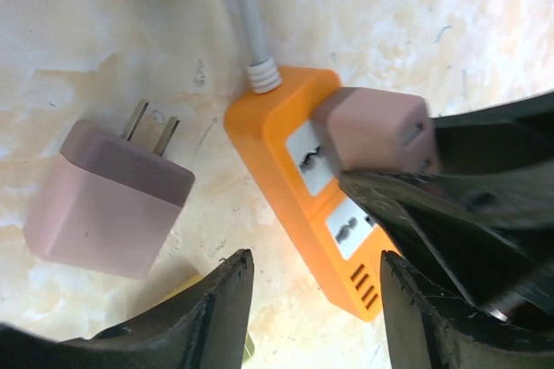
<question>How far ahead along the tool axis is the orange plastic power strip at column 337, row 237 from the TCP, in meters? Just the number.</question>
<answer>0.039</answer>
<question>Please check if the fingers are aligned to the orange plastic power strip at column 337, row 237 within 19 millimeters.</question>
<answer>no</answer>
